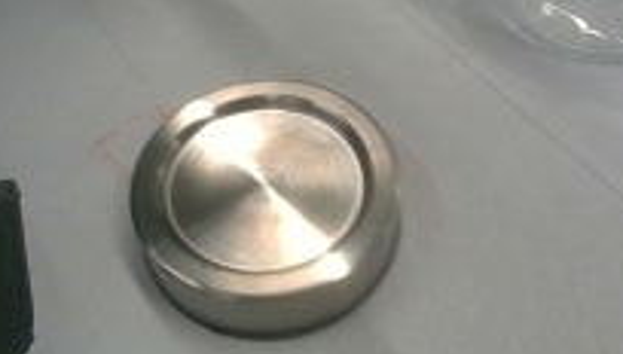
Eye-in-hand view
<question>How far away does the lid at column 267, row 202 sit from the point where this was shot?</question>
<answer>6.8 in</answer>
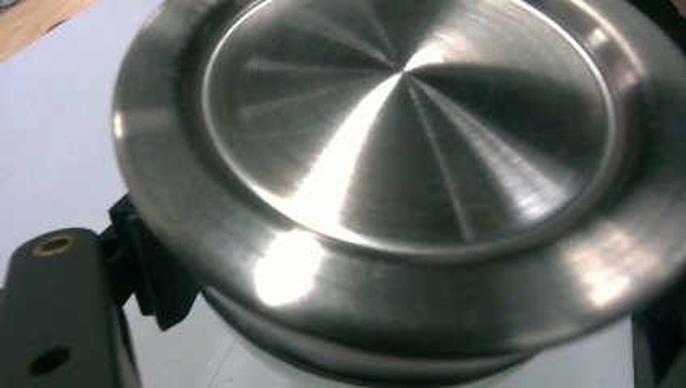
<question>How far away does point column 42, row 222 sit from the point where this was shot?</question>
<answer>8.7 in</answer>
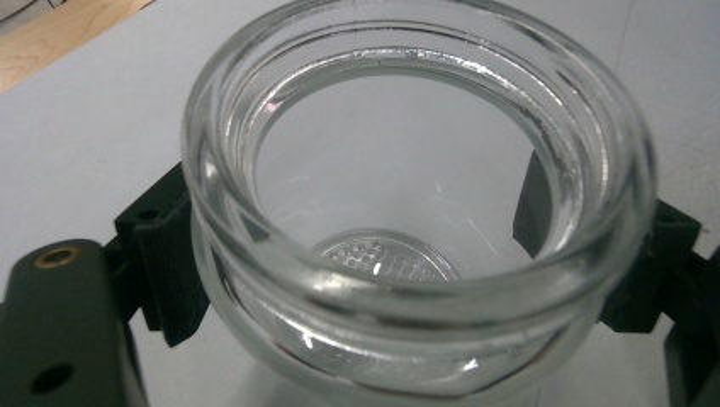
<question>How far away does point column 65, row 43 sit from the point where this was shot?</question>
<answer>10.3 in</answer>
